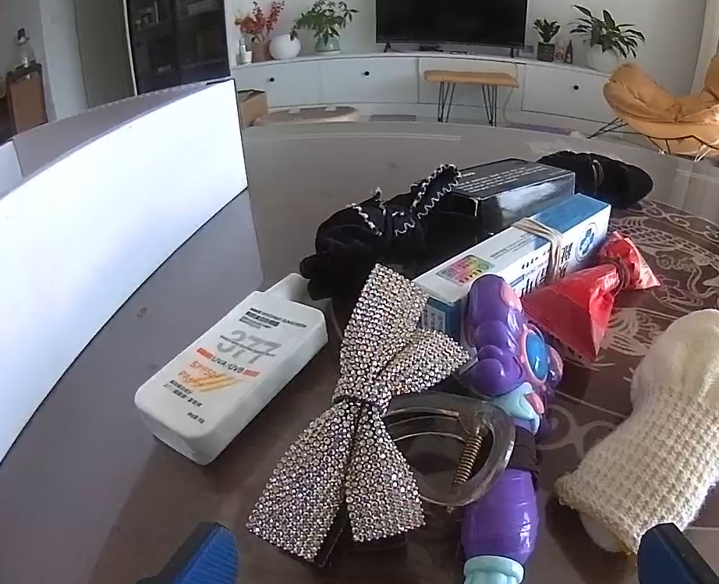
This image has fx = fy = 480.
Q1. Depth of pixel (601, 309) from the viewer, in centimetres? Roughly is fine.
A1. 20 cm.

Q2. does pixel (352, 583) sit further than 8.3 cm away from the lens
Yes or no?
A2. Yes

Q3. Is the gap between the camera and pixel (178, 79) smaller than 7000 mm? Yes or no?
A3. Yes

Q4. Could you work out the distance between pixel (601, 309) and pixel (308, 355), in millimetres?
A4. I'd say 133 mm.

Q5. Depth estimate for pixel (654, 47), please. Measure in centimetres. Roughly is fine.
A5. Estimated at 217 cm.

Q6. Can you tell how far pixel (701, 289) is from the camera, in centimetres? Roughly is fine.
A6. Approximately 25 cm.

